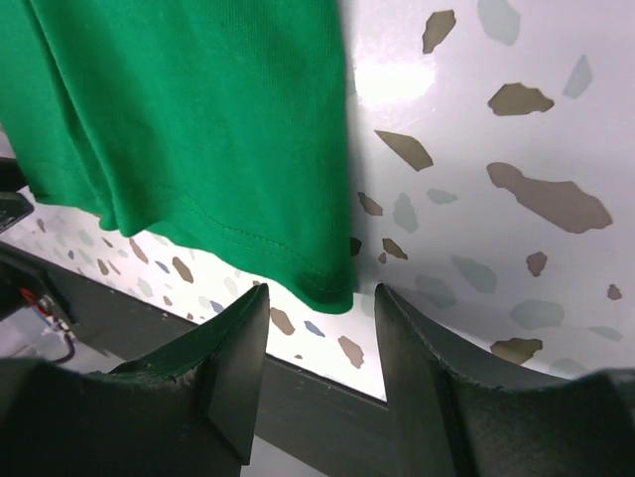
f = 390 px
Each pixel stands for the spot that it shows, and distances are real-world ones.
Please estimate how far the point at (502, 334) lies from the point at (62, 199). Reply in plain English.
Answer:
I get 23.9 cm.
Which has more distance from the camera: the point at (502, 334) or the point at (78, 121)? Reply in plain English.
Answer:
That's the point at (78, 121).
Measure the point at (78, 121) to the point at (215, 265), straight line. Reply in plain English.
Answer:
Approximately 8.9 cm.
